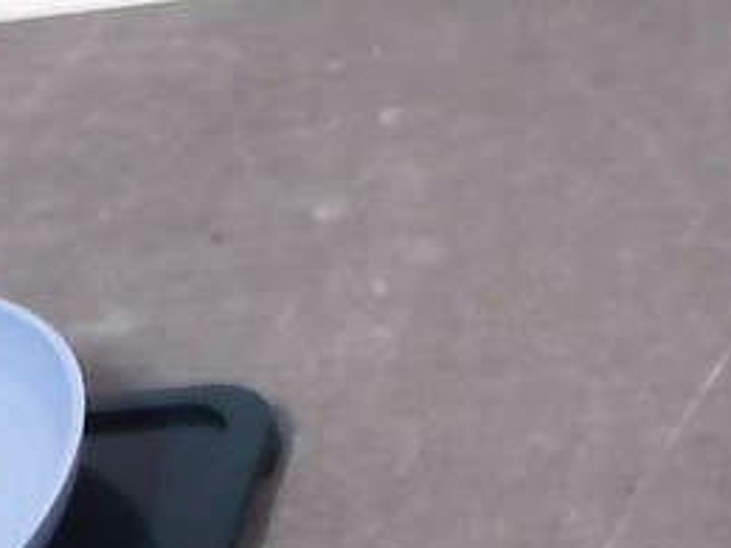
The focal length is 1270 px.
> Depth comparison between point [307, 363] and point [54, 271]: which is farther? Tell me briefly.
It would be point [54, 271].
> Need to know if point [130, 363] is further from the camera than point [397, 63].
no
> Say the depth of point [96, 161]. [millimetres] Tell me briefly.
Depth: 549 mm.
